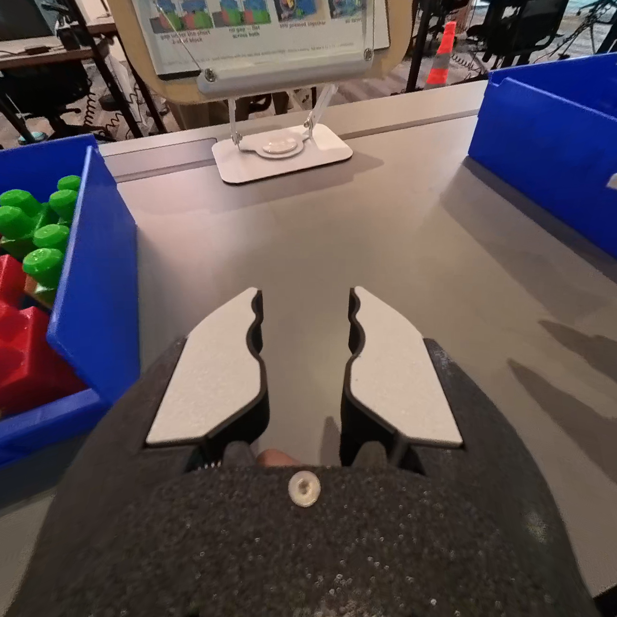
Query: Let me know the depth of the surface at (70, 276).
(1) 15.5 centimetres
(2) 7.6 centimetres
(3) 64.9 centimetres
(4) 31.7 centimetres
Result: (1) 15.5 centimetres
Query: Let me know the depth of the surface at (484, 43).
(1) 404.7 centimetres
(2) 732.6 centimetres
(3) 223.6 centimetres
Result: (3) 223.6 centimetres
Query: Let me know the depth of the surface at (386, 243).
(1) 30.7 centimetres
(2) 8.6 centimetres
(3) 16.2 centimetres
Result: (1) 30.7 centimetres
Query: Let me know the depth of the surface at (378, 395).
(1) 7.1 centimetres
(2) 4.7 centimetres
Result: (1) 7.1 centimetres
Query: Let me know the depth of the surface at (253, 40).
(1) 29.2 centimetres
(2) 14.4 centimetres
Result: (1) 29.2 centimetres
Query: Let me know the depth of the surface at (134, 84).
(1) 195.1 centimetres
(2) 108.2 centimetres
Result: (1) 195.1 centimetres
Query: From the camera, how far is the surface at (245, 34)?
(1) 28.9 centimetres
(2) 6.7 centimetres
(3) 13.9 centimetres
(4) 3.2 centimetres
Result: (1) 28.9 centimetres
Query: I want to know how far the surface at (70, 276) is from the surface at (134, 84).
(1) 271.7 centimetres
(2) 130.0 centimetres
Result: (1) 271.7 centimetres
